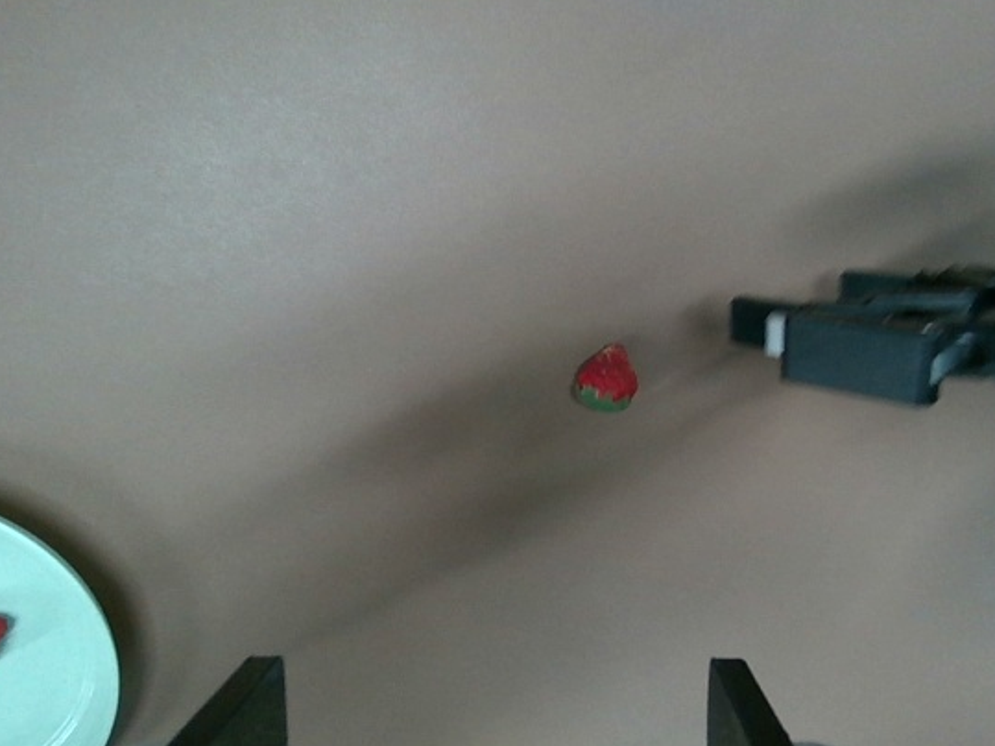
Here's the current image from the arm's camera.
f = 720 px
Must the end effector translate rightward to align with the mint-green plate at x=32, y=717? No.
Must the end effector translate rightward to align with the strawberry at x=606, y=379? Yes.
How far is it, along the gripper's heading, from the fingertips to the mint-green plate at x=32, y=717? 18.3 cm.
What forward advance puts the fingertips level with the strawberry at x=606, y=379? 21.2 cm.
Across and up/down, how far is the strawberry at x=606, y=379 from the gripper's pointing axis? 4.2 cm right and 5.5 cm up.
